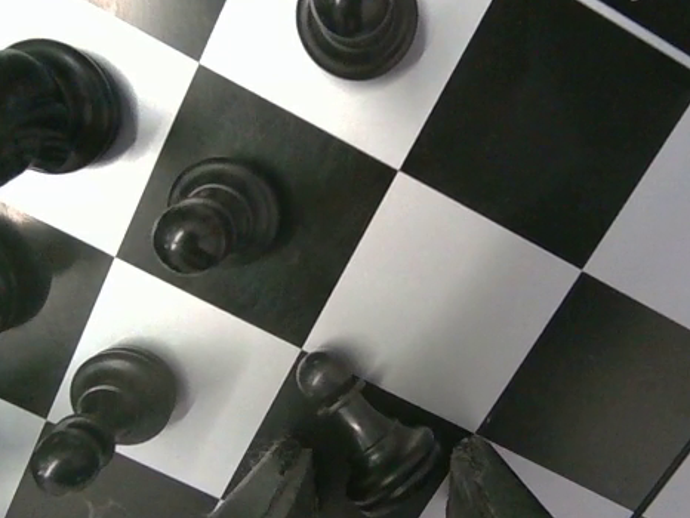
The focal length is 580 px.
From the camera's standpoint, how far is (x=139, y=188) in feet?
0.283

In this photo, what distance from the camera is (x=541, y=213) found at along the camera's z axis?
8.4cm

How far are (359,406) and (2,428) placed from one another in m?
0.060

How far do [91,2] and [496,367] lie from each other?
7.9 centimetres

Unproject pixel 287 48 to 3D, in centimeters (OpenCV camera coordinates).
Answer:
(-0.8, -2.9, 8.0)

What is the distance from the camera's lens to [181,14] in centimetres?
8.0

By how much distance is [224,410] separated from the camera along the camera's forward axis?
95 mm

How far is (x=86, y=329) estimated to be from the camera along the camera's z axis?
0.093 metres

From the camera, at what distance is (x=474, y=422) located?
9.3cm

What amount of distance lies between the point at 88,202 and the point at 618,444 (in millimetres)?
91

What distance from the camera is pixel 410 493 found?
0.089 metres

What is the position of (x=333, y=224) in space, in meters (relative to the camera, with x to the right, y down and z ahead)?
(-0.002, -0.005, 0.086)

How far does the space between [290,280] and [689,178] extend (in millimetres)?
60

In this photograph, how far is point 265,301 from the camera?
90mm

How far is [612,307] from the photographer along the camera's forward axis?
86 millimetres

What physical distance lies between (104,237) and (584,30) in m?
0.075

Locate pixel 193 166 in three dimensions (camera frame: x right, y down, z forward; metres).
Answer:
(-0.020, -0.013, 0.080)

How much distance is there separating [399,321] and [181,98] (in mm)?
45
